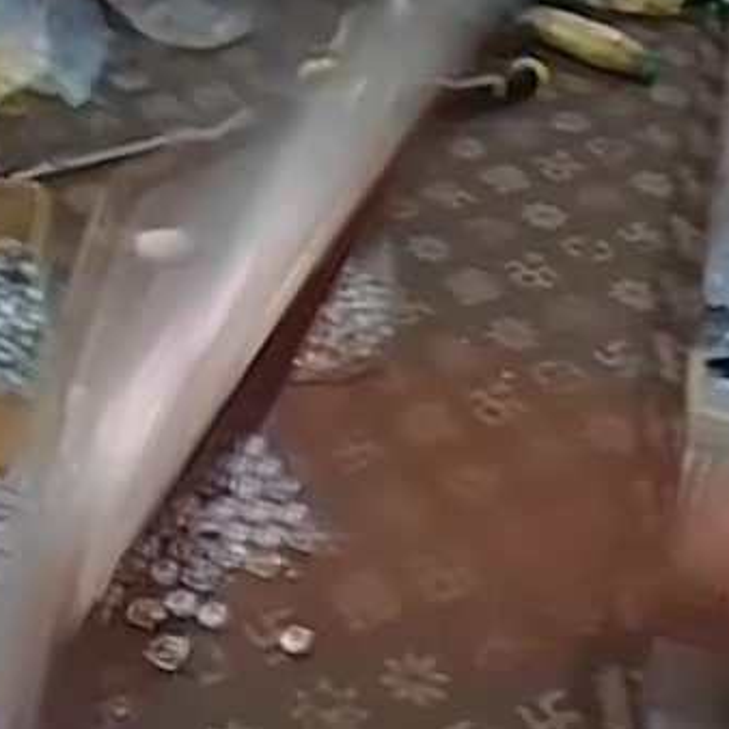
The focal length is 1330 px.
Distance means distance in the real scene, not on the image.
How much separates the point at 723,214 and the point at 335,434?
1167 millimetres

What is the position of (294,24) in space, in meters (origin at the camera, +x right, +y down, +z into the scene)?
(-0.039, -0.187, 0.742)

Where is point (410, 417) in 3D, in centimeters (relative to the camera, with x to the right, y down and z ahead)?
(1.8, 2.1, 52.1)

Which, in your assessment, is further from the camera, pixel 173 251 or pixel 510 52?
pixel 510 52

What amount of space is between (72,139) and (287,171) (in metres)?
0.11

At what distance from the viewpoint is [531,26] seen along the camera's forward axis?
2.458 ft

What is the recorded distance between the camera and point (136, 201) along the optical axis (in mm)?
614

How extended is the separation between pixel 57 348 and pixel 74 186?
0.438ft

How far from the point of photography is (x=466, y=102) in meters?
0.70

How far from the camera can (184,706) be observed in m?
0.41

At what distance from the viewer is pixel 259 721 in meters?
0.41

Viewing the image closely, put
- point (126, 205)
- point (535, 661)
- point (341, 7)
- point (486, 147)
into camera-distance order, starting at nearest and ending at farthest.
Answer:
point (535, 661) < point (126, 205) < point (486, 147) < point (341, 7)

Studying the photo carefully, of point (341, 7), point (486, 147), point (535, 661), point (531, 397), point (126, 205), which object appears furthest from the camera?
point (341, 7)

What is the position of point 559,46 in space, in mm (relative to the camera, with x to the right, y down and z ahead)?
(107, -175, 751)

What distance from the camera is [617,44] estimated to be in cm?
74.8

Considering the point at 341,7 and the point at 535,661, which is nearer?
the point at 535,661

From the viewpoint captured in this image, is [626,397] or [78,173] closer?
[626,397]

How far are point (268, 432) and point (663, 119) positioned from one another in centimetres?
33.4

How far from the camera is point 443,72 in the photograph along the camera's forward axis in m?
0.70

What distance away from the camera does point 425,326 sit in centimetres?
56.2

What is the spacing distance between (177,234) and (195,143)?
3.15 inches

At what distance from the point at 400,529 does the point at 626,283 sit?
7.27 inches

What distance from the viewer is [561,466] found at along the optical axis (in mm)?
516
